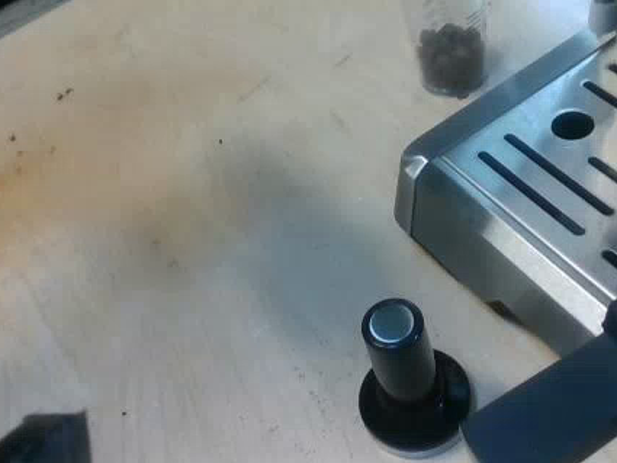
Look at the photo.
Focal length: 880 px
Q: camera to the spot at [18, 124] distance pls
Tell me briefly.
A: Approximately 0.596 m.
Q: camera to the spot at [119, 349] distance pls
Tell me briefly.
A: Approximately 0.455 m.
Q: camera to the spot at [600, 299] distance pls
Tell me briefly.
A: Approximately 0.342 m.
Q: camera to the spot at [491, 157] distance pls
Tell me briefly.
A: Approximately 0.401 m.
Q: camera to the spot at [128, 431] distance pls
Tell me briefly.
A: Approximately 0.422 m.
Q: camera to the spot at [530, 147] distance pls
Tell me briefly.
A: Approximately 0.400 m.
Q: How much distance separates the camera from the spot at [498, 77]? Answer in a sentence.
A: It's about 0.516 m away.
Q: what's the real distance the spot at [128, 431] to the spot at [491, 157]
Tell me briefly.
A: 0.213 m or so.
